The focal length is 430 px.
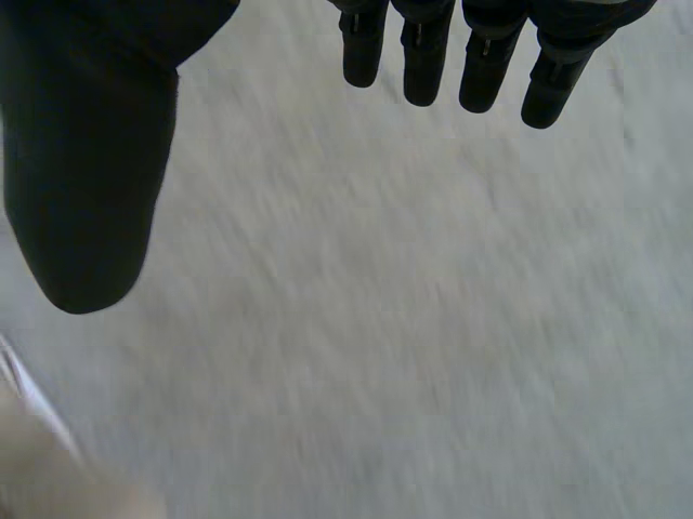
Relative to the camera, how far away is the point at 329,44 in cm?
54.9

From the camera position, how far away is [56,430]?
0.490m

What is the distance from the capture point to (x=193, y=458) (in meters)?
0.516

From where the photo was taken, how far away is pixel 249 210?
0.533 metres

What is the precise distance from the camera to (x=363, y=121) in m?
0.549

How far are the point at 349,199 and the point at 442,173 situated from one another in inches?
4.98

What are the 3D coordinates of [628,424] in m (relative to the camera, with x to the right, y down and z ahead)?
(0.377, 0.223, 0.557)

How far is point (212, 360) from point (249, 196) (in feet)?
0.683

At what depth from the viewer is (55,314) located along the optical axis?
512 mm

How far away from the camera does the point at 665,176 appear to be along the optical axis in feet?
1.898

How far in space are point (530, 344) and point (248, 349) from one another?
0.361 m

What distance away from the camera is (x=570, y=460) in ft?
1.802

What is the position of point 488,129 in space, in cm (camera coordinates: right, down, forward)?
(19.3, -16.7, 56.1)

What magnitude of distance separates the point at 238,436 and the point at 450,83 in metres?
0.525

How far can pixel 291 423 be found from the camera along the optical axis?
52.6 centimetres

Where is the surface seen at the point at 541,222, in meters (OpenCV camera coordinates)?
(0.263, -0.045, 0.562)

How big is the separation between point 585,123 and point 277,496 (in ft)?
2.063

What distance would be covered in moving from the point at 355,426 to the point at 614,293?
1.261 feet
